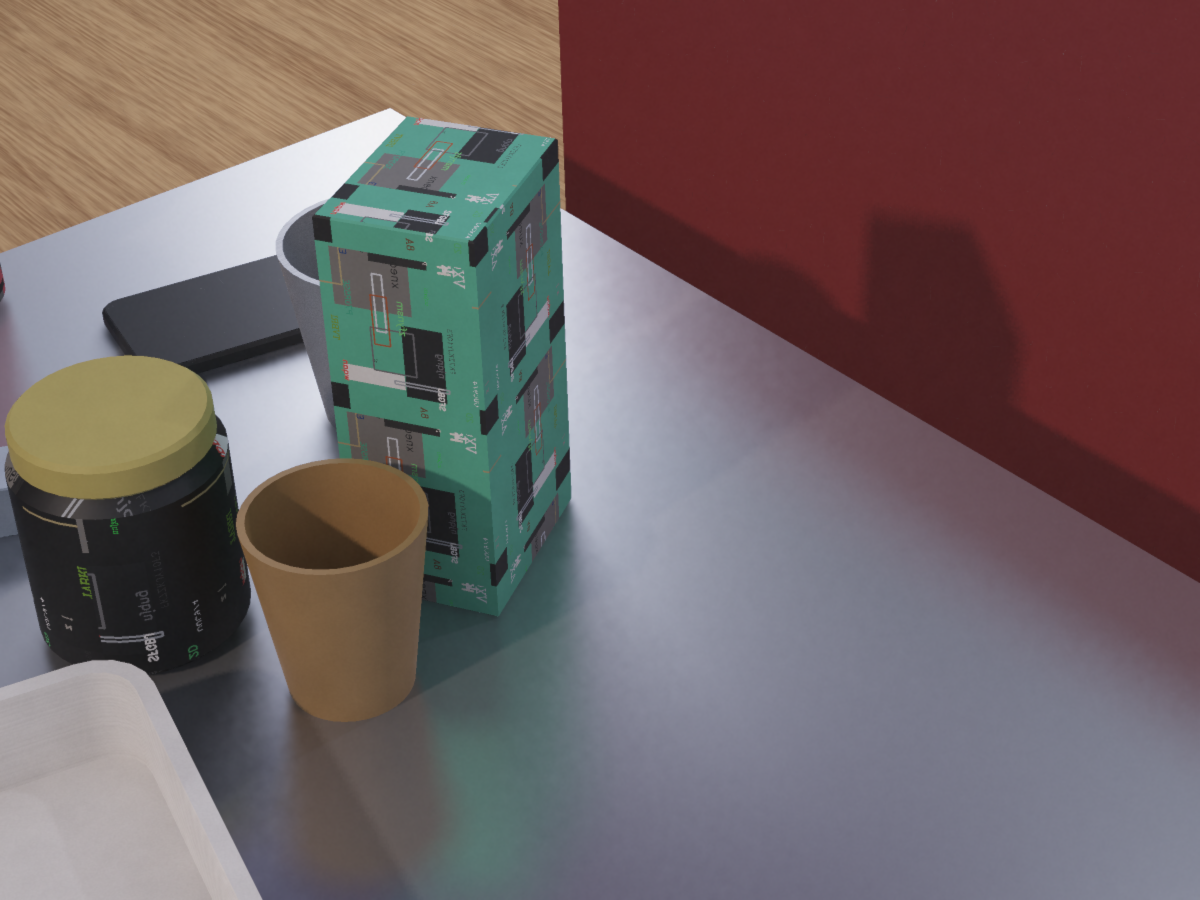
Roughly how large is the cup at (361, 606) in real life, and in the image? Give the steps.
True size ≈ 9.7 cm
Edge pixels: (313, 461), (394, 706)
Size in pixels = √((394 − 313)² + (706 − 461)²) = 258 px
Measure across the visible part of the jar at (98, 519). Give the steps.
True size ≈ 8.2 cm
Edge pixels: (18, 533), (236, 497)
Size in pixels = √((236 − 18)² + (533 − 497)²) = 221 px
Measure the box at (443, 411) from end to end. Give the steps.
True size ≈ 19.2 cm
Edge pixels: (432, 120), (451, 605)
Size in pixels = √((451 − 432)² + (605 − 120)²) = 485 px
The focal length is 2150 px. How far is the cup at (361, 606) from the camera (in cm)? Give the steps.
Depth = focal length × true size / size in pixels = 2150 × 9.7 / 258 = 80.8 cm
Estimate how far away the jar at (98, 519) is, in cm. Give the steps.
Depth = focal length × true size / size in pixels = 2150 × 8.2 / 221 = 79.8 cm
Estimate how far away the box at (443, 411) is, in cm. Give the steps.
Depth = focal length × true size / size in pixels = 2150 × 19.2 / 485 = 85.1 cm
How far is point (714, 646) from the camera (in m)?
0.840
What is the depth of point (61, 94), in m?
2.668
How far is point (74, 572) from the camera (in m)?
0.798
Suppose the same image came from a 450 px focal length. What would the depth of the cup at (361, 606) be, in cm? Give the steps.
Depth = focal length × true size / size in pixels = 450 × 9.7 / 258 = 16.9 cm
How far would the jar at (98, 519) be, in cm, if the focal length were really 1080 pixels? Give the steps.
Depth = focal length × true size / size in pixels = 1080 × 8.2 / 221 = 40.1 cm
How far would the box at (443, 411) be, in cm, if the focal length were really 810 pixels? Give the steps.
Depth = focal length × true size / size in pixels = 810 × 19.2 / 485 = 32.1 cm
